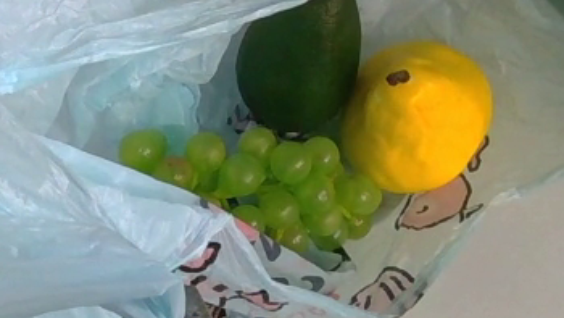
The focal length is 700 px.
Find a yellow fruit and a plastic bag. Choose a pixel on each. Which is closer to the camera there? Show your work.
Yellow fruit: pixel (418, 112), depth ≈ 30.3 cm
Plastic bag: pixel (66, 26), depth ≈ 22.5 cm
Depths: 22.5 < 30.3
Closer: plastic bag
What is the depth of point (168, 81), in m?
0.31
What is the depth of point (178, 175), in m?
0.30
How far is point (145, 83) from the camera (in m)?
0.30
